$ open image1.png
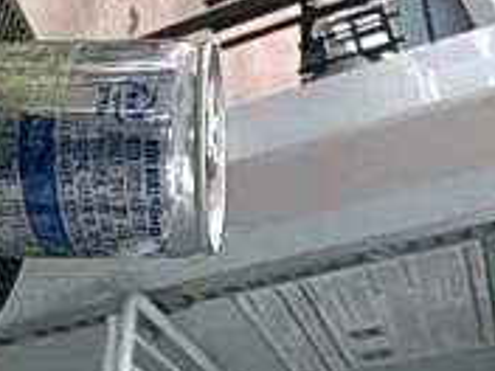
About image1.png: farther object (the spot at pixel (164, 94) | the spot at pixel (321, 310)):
spot at pixel (321, 310)
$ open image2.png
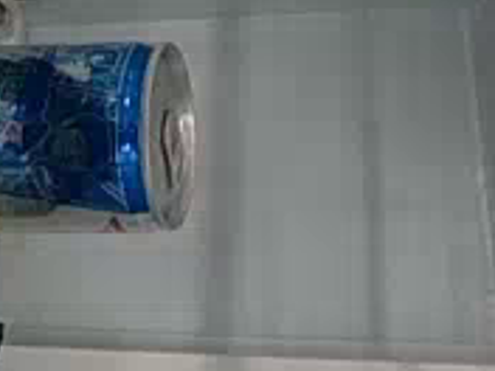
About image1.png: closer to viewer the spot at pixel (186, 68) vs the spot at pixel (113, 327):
spot at pixel (186, 68)
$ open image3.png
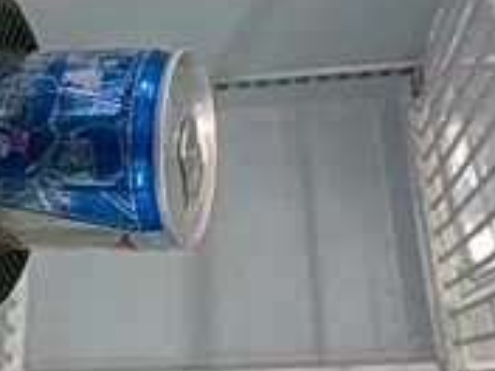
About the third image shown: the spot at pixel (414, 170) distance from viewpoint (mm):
425
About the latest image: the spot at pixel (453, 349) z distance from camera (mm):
371
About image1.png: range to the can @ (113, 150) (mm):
130
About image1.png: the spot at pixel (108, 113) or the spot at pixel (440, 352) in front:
spot at pixel (108, 113)
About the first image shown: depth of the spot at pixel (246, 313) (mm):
377
